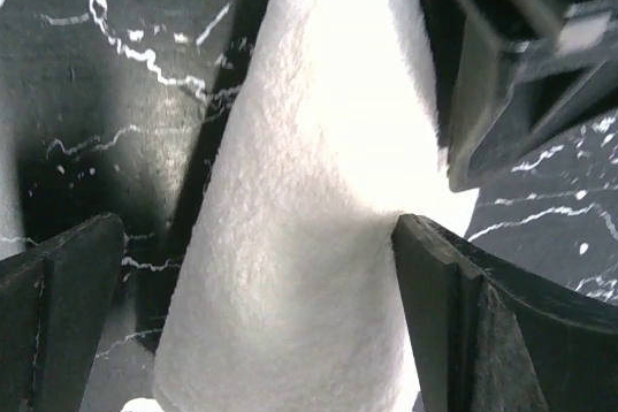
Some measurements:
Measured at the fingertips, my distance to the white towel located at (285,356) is 4.2 cm.
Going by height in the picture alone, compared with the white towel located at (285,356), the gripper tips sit higher.
